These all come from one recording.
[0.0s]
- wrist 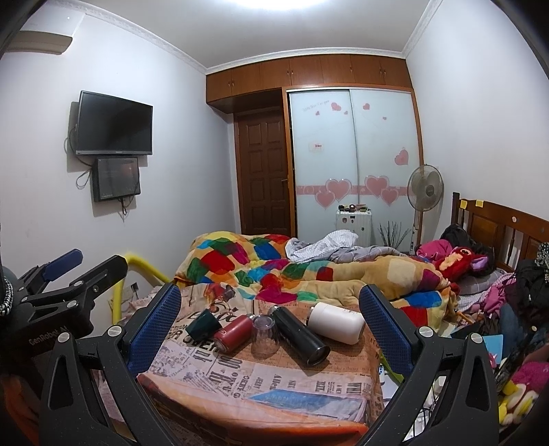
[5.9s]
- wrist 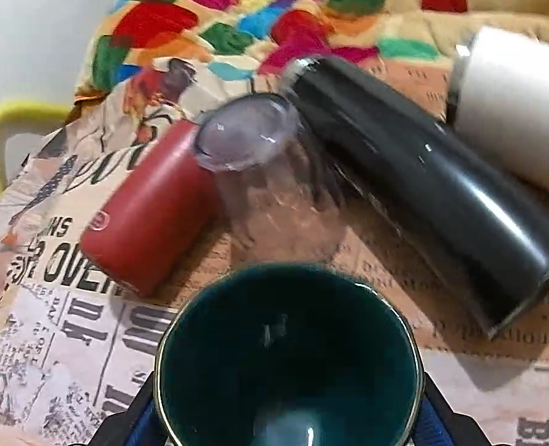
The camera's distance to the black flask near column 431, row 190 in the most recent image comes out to 15.4 cm.
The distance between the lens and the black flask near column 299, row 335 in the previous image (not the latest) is 43.9 cm.
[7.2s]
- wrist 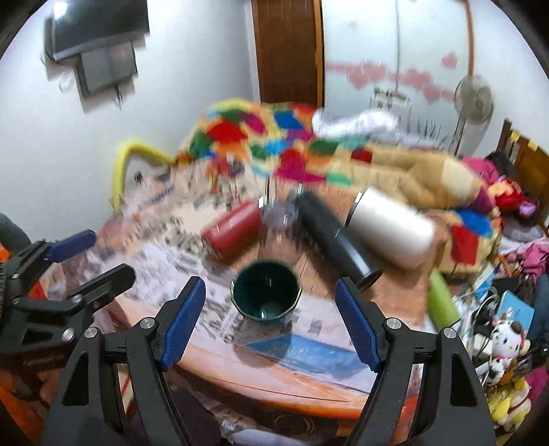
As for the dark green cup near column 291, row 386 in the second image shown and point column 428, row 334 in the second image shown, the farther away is point column 428, row 334 in the second image shown.
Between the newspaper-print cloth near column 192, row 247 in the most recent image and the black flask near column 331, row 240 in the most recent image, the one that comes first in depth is the black flask.
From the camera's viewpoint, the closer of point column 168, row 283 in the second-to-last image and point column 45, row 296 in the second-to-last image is point column 168, row 283 in the second-to-last image.
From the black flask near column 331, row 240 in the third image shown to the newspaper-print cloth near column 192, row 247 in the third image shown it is 25.1 cm.
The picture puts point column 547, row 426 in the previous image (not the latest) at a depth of 12.4 cm.
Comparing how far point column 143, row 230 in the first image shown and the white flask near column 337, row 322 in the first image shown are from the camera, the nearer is the white flask near column 337, row 322 in the first image shown.
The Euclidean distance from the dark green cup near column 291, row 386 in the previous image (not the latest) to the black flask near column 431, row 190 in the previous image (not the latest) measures 10.0 cm.
